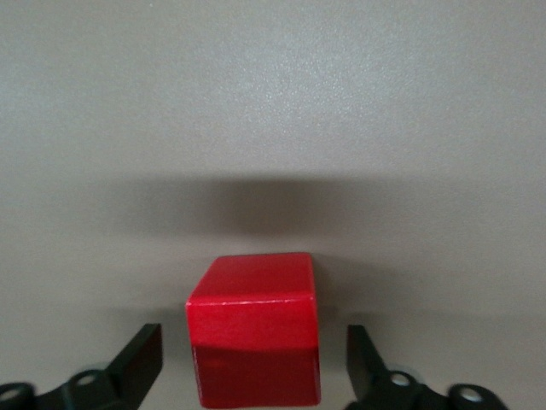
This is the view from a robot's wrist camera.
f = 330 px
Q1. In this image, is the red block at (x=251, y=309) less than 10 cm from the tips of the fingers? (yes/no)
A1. Yes.

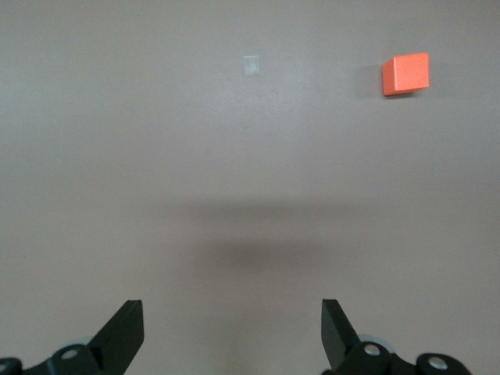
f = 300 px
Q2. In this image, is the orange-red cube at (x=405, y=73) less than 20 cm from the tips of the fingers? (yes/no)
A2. No.

